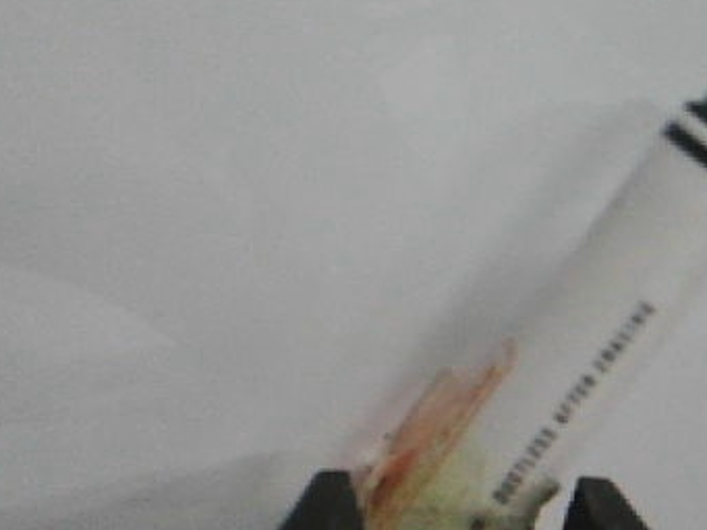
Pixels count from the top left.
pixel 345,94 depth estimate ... 11 centimeters
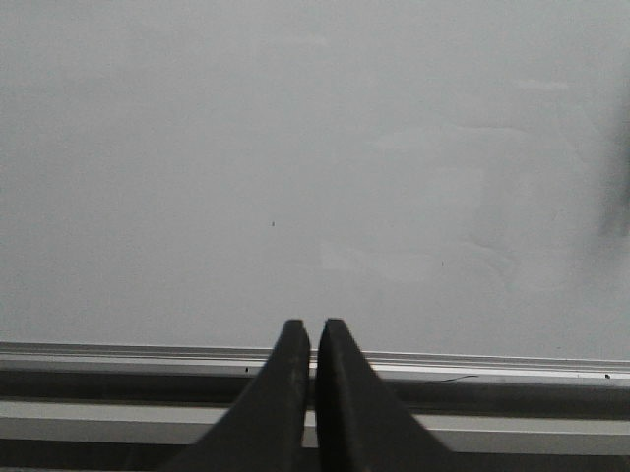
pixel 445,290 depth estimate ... 30 centimeters
